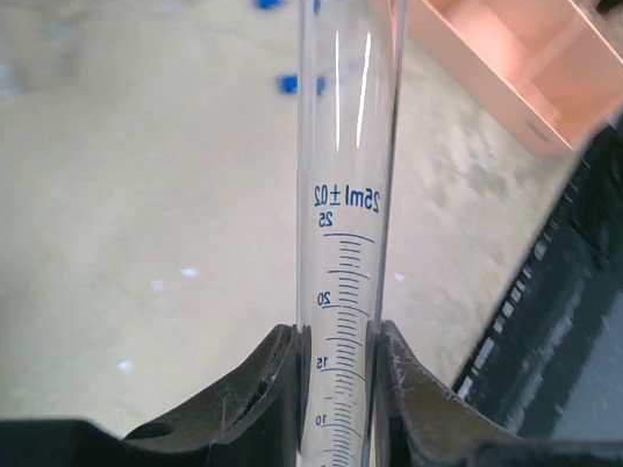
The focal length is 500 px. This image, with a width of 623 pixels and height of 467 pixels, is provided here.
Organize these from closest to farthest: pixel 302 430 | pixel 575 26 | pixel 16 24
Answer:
pixel 302 430, pixel 16 24, pixel 575 26

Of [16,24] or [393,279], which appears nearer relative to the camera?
[16,24]

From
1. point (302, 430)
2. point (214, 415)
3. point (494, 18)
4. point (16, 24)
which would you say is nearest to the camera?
point (214, 415)

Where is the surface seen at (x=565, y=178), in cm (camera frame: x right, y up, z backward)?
(26.0, 5.7, -48.7)

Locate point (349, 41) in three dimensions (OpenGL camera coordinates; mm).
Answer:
(9, 46, -122)

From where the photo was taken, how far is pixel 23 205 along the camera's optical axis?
1.043ft

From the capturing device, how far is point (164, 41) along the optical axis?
356 mm

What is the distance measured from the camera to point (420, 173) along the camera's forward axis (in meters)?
0.423

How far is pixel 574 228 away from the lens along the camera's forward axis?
1.566 feet

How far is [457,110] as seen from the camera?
0.443 meters

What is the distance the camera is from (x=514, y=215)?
458 mm

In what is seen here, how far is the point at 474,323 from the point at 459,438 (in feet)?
1.277

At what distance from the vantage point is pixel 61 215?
32.4 cm

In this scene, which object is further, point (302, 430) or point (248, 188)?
point (248, 188)

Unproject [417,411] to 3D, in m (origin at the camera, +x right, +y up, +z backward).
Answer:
(0.017, -0.029, -0.078)

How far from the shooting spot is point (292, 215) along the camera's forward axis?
378mm

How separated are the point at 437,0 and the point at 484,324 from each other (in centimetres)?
28.1

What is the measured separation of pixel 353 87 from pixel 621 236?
48.9 centimetres

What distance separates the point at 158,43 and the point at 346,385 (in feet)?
0.995

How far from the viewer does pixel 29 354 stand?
312 mm

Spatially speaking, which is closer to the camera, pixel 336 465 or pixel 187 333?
pixel 336 465

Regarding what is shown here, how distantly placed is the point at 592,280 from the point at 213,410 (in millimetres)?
497
